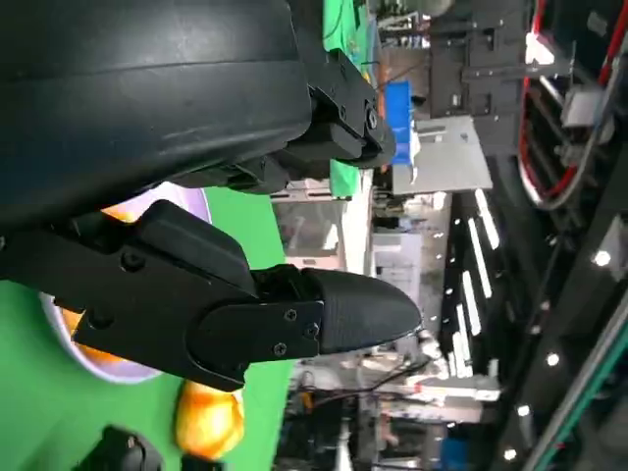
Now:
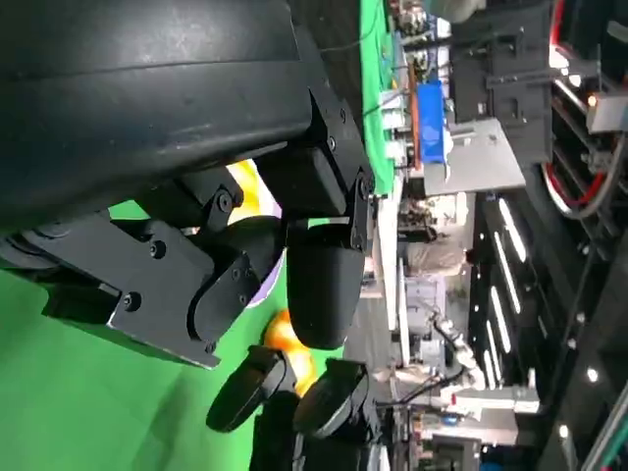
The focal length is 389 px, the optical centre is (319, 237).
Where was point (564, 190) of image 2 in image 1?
[537, 181]
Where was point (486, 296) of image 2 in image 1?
[458, 280]
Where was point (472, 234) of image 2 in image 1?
[448, 219]
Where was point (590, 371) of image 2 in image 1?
[550, 356]
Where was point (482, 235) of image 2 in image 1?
[457, 221]
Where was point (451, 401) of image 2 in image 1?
[416, 390]
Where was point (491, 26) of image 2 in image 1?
[471, 16]
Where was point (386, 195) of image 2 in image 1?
[350, 197]
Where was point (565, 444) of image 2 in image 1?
[524, 422]
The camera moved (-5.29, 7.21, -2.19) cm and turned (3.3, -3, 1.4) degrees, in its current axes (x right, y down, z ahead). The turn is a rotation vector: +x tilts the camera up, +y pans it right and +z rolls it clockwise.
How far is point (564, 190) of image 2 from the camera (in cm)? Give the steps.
Same point in image 1: (537, 181)
Lens distortion: small
With the camera's turn undone = (537, 181) rotated by (-3.3, 3, -1.4) degrees = (562, 197)
Disparity in y = 197 - 190 = 7 px, too small to triangulate
Estimated depth: about 518.1 cm
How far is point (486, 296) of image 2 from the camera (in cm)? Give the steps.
Same point in image 1: (458, 280)
Lens distortion: small
With the camera's turn undone = (458, 280) rotated by (-3.3, 3, -1.4) degrees = (484, 300)
Disparity in y = 300 - 296 = 4 px, too small to triangulate
Estimated depth: about 578.4 cm
